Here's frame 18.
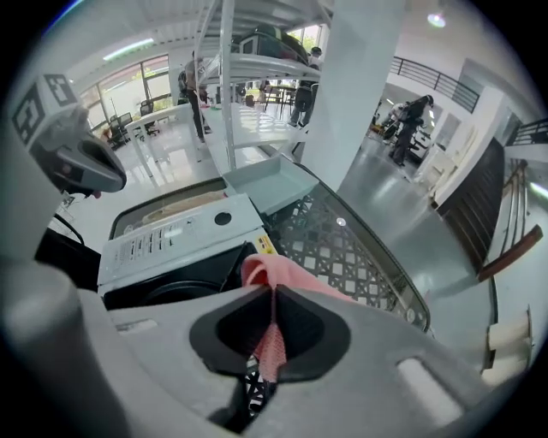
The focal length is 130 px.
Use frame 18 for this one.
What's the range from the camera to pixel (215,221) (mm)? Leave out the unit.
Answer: 158
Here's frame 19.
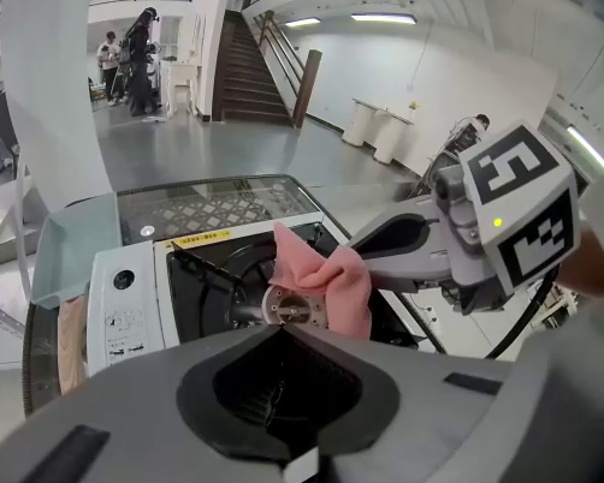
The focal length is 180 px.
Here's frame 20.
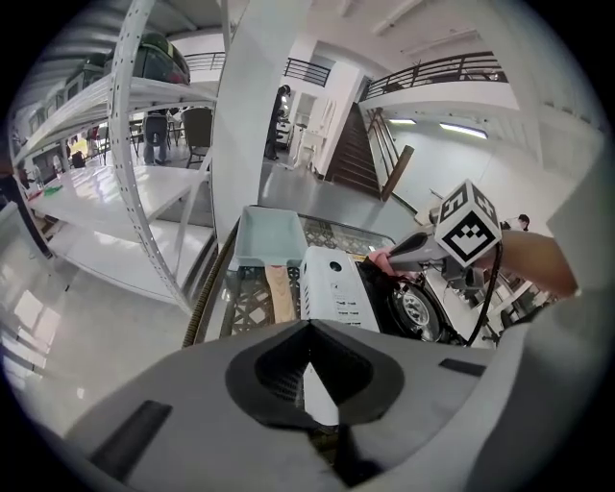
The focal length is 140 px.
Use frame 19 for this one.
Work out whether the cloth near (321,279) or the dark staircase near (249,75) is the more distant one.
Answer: dark staircase
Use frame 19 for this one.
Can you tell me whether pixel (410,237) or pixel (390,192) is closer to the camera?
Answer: pixel (410,237)
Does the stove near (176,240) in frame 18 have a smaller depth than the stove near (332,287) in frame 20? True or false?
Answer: True.
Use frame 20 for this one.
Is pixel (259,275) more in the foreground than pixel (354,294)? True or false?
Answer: False.
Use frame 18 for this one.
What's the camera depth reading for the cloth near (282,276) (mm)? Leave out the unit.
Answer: 95
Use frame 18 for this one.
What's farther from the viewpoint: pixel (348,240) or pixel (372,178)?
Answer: pixel (372,178)
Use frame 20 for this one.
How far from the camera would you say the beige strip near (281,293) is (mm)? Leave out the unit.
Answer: 205
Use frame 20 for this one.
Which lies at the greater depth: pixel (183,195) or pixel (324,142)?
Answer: pixel (324,142)
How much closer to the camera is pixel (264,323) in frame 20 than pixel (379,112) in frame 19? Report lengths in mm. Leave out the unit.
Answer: 2172
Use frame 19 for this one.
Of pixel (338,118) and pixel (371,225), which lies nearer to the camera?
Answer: pixel (371,225)
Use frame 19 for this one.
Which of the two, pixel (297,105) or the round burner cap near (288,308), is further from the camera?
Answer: pixel (297,105)
